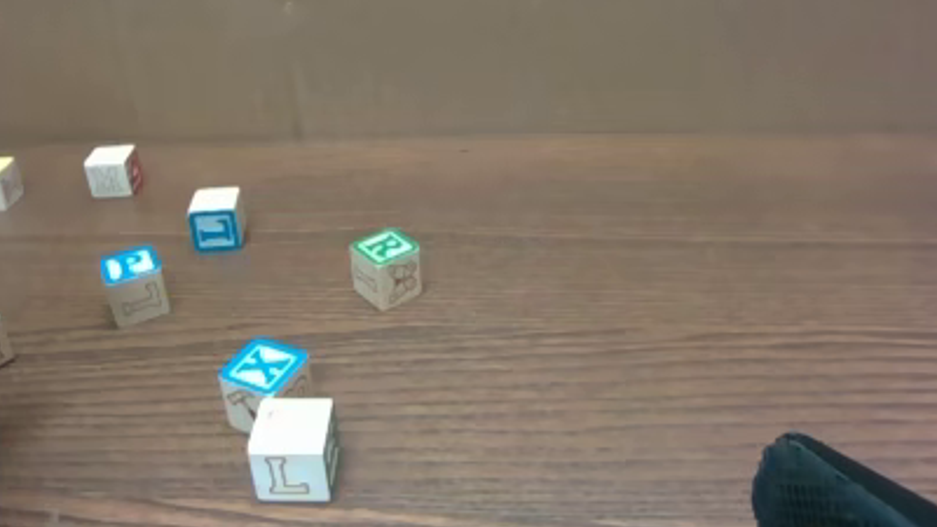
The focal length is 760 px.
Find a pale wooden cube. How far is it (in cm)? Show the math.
Location: (293, 439)
Edge pixels: (292, 399), (292, 500)
Span in the image = 500 - 399 = 101 px
Real span: about 3.9 cm
Distance = focal length * real span / span in the image = 760 * 3.9 / 101 = 29.3 cm
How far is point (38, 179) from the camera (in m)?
0.610
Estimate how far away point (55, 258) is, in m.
0.493
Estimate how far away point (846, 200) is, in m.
0.491
